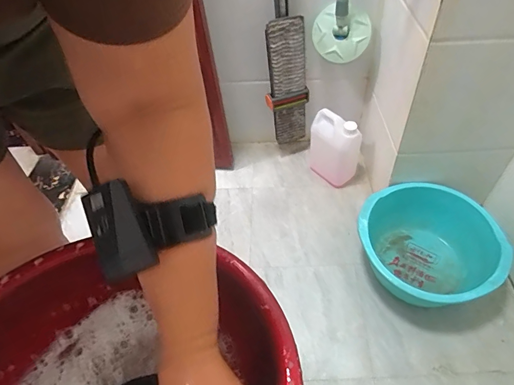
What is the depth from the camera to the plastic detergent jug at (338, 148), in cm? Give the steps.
Edge pixels: (335, 113), (335, 187)
Actual span parallel to the image plane ≈ 23.9 cm
Span in the image = 187 − 113 = 74 px
Focal length ≈ 360 px
Distance from the camera = focal length × actual span ÷ span in the image = 360 × 23.9 ÷ 74 = 116.3 cm
